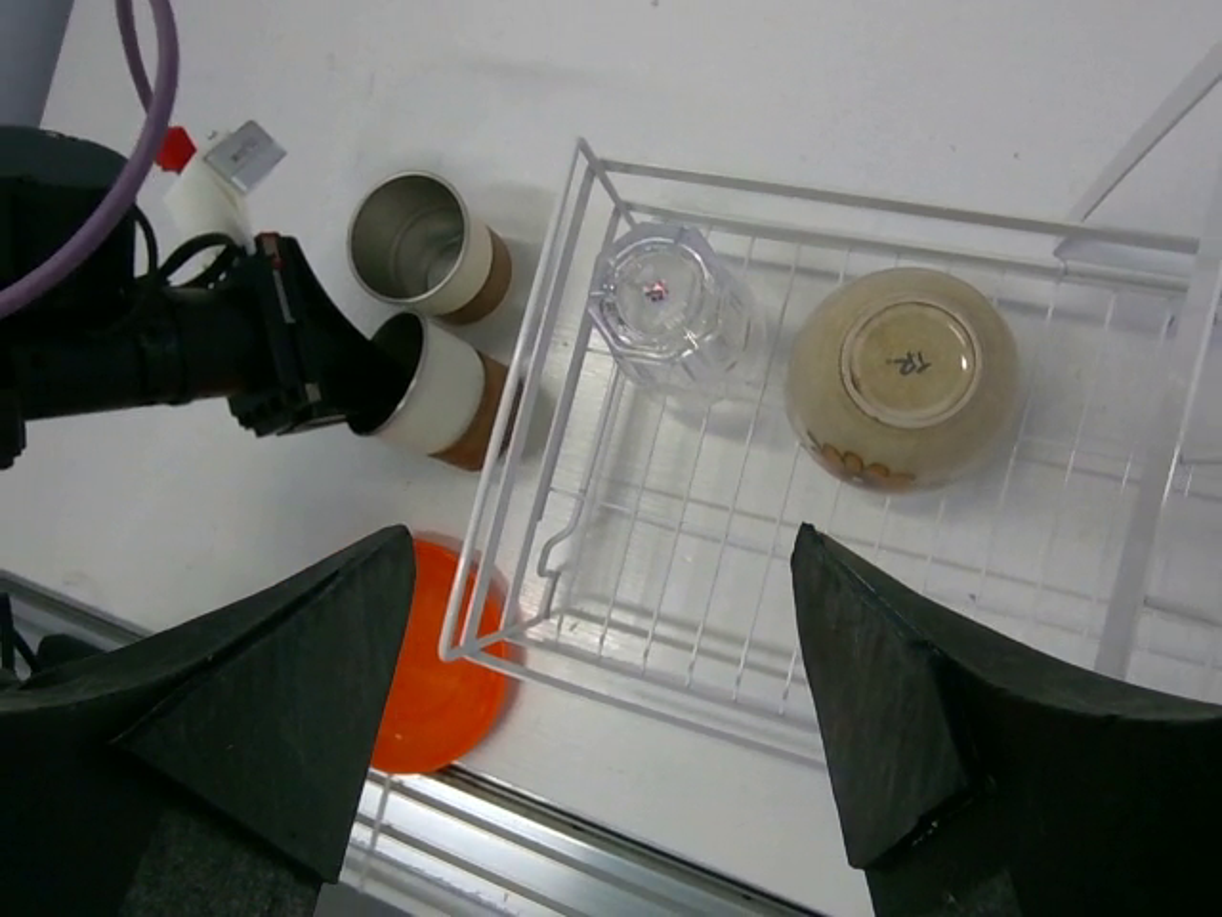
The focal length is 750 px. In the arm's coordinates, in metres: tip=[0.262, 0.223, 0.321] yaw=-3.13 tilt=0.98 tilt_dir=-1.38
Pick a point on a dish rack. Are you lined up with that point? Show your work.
Dish rack: pixel (638, 514)
Going straight down, the gripper lands at: (756, 528)
Offset right in the image ≈ -0.073 m
Offset up in the image ≈ 0.009 m
Image right, in the arm's axes = (cos(yaw), sin(yaw)) = (cos(-3.13), sin(-3.13)) = (-1.000, -0.012)
Image up, in the arm's axes = (-sin(yaw), cos(yaw)) = (0.012, -1.000)
Move = offset right × image right + offset up × image up = -0.073 × (-1.000, -0.012) + 0.009 × (0.012, -1.000) = (0.073, -0.008) m
Target = tip + move = (0.262, 0.223) + (0.073, -0.008) = (0.335, 0.215) m
Distance to move = √(0.073² + (-0.008)²) = 0.073 m
Lined up (within 0.02 m)? 0.073 ≥ 0.02, so no
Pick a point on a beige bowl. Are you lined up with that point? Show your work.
Beige bowl: pixel (902, 386)
Going straight down, the gripper lands at: (756, 528)
Offset right in the image ≈ 0.075 m
Offset up in the image ≈ 0.065 m
Image right, in the arm's axes = (cos(yaw), sin(yaw)) = (cos(-3.13), sin(-3.13)) = (-1.000, -0.012)
Image up, in the arm's axes = (-sin(yaw), cos(yaw)) = (0.012, -1.000)
Move = offset right × image right + offset up × image up = 0.075 × (-1.000, -0.012) + 0.065 × (0.012, -1.000) = (-0.074, -0.066) m
Target = tip + move = (0.262, 0.223) + (-0.074, -0.066) = (0.188, 0.157) m
Distance to move = √((-0.074)² + (-0.066)²) = 0.099 m
Lined up (within 0.02 m)? 0.099 ≥ 0.02, so no
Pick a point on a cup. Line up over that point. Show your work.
Cup: pixel (430, 258)
Going straight down, the gripper lands at: (756, 528)
Offset right in the image ≈ -0.196 m
Offset up in the image ≈ 0.167 m
Image right, in the arm's axes = (cos(yaw), sin(yaw)) = (cos(-3.13), sin(-3.13)) = (-1.000, -0.012)
Image up, in the arm's axes = (-sin(yaw), cos(yaw)) = (0.012, -1.000)
Move = offset right × image right + offset up × image up = -0.196 × (-1.000, -0.012) + 0.167 × (0.012, -1.000) = (0.198, -0.165) m
Target = tip + move = (0.262, 0.223) + (0.198, -0.165) = (0.460, 0.058) m
Distance to move = √(0.198² + (-0.165)²) = 0.258 m
Lined up before moving (within 0.02 m)? 0.258 ≥ 0.02, so no
